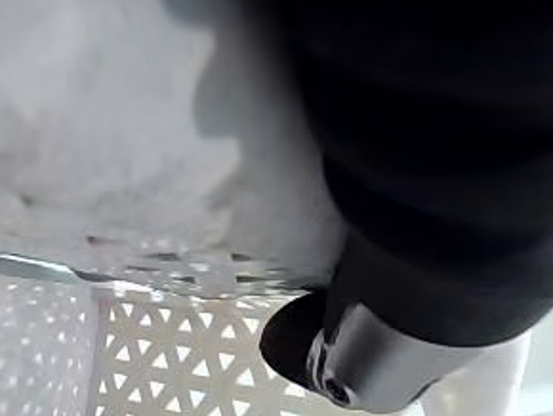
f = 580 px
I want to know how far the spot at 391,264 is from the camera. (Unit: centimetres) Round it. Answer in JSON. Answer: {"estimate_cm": 8}
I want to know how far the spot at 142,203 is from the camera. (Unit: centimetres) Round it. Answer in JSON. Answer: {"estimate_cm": 7}
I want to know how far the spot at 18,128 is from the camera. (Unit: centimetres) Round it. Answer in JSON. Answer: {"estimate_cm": 6}
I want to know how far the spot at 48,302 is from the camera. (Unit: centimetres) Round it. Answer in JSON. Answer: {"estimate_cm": 24}
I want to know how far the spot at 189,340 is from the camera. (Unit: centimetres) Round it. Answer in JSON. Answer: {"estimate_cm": 22}
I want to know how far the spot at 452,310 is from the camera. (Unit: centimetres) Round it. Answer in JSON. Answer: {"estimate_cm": 8}
